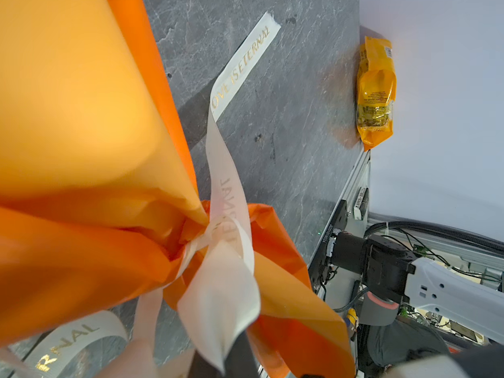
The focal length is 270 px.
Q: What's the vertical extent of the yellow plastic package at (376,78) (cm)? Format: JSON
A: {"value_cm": 5.6}
